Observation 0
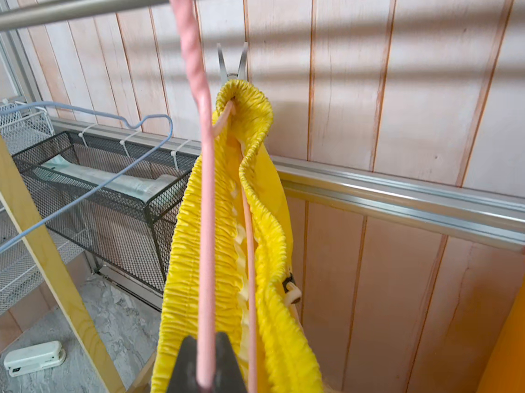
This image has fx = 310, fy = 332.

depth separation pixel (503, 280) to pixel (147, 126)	122 mm
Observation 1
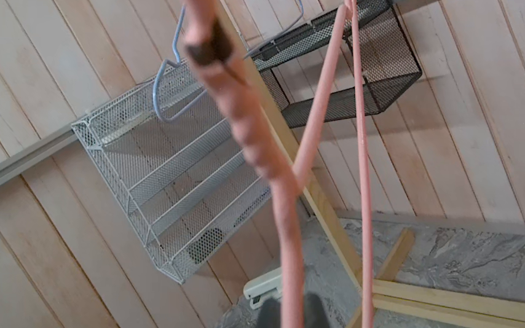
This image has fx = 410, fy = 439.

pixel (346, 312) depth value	670 mm
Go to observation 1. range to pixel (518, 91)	517 mm
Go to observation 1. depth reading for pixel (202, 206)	814 mm
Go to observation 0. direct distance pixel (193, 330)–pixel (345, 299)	373 mm
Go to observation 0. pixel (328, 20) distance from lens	301 mm
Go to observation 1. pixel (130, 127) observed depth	710 mm
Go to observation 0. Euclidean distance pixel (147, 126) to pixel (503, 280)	472 mm
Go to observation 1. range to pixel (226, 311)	860 mm
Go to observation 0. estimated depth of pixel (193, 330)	120 mm
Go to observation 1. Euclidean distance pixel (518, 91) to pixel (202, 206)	564 mm
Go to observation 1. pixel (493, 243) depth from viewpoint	605 mm
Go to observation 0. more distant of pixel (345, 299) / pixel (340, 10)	Pixel (345, 299)
